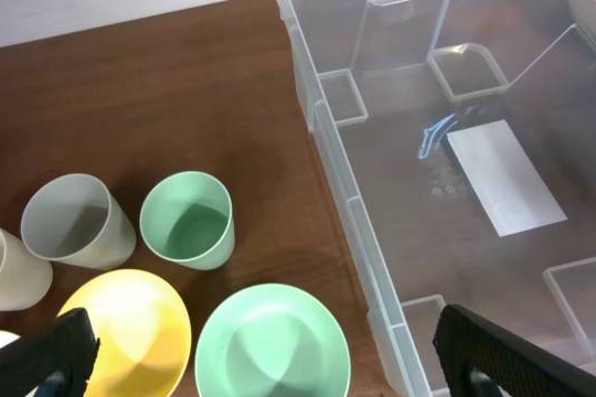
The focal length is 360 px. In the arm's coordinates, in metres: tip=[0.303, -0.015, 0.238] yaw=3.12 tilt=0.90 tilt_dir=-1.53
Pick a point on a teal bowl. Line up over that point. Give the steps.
Teal bowl: pixel (272, 345)
Spot straight below the gripper: (287, 355)
Error right in the picture ≈ -0.013 m
Error up in the picture ≈ 0.008 m
Picture right, in the arm's axes = (cos(yaw), sin(yaw)) = (cos(3.12), sin(3.12)) = (-1.000, 0.022)
Picture up, in the arm's axes = (-sin(yaw), cos(yaw)) = (-0.022, -1.000)
Move = error right × picture right + error up × picture up = -0.013 × (-1.000, 0.022) + 0.008 × (-0.022, -1.000) = (0.013, -0.008) m
New position = tip + move = (0.303, -0.015) + (0.013, -0.008) = (0.316, -0.023) m
Length of the move = √(0.013² + (-0.008)²) = 0.015 m
Lined up to begin with (within 0.02 m)? 0.015 < 0.02, so yes
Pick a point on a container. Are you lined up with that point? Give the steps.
Container: pixel (460, 89)
Spot straight below the gripper: (287, 355)
Error right in the picture ≈ 0.210 m
Error up in the picture ≈ 0.292 m
Picture right, in the arm's axes = (cos(yaw), sin(yaw)) = (cos(3.12), sin(3.12)) = (-1.000, 0.022)
Picture up, in the arm's axes = (-sin(yaw), cos(yaw)) = (-0.022, -1.000)
Move = error right × picture right + error up × picture up = 0.210 × (-1.000, 0.022) + 0.292 × (-0.022, -1.000) = (-0.216, -0.287) m
New position = tip + move = (0.303, -0.015) + (-0.216, -0.287) = (0.087, -0.302) m
Length of the move = √((-0.216)² + (-0.287)²) = 0.359 m
Lined up (within 0.02 m)? 0.359 ≥ 0.02, so no
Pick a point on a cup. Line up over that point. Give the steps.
Cup: pixel (185, 211)
Spot straight below the gripper: (287, 355)
Error right in the picture ≈ -0.097 m
Error up in the picture ≈ 0.128 m
Picture right, in the arm's axes = (cos(yaw), sin(yaw)) = (cos(3.12), sin(3.12)) = (-1.000, 0.022)
Picture up, in the arm's axes = (-sin(yaw), cos(yaw)) = (-0.022, -1.000)
Move = error right × picture right + error up × picture up = -0.097 × (-1.000, 0.022) + 0.128 × (-0.022, -1.000) = (0.094, -0.130) m
New position = tip + move = (0.303, -0.015) + (0.094, -0.130) = (0.397, -0.145) m
Length of the move = √(0.094² + (-0.130)²) = 0.160 m
Lined up to begin with (within 0.02 m)? 0.160 ≥ 0.02, so no
